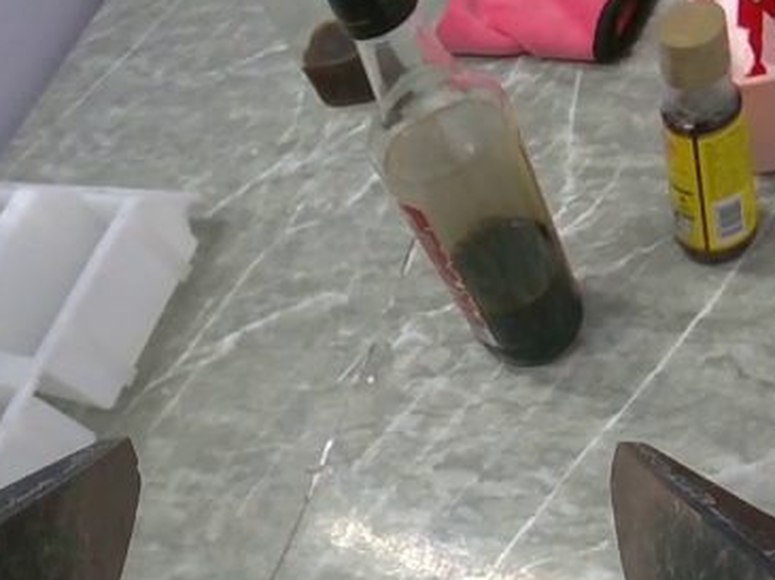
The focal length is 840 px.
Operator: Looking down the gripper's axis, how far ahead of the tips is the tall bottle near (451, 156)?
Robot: 205 mm
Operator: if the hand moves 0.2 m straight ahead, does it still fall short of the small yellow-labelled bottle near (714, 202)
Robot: yes
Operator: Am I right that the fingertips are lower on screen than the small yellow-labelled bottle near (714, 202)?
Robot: yes
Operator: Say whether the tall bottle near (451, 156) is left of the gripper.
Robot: no
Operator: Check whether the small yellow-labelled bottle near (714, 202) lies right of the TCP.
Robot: yes
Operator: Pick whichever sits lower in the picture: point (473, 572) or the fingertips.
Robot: point (473, 572)
